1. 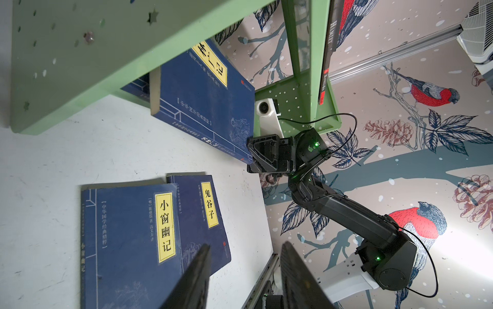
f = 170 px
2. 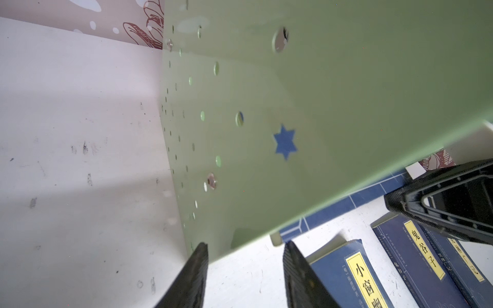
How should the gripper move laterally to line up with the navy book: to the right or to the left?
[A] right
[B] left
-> A
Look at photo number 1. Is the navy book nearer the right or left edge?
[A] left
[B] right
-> A
